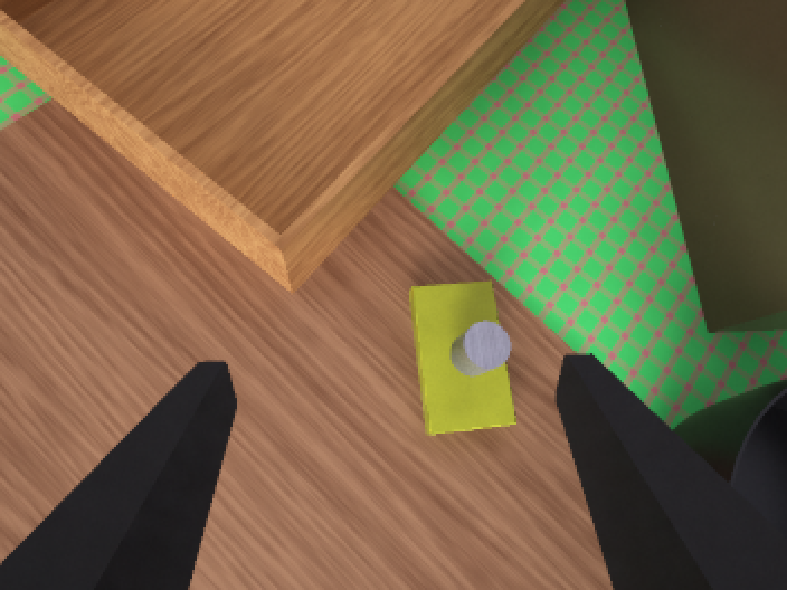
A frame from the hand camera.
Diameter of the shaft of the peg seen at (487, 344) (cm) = 1.9
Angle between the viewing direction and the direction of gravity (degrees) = 18
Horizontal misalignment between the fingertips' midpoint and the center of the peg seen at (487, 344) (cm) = 4.7
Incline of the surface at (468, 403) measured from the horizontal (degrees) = 0
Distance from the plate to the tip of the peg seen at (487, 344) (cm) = 2.4
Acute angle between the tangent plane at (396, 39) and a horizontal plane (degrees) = 0
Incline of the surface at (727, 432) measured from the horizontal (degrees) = 84
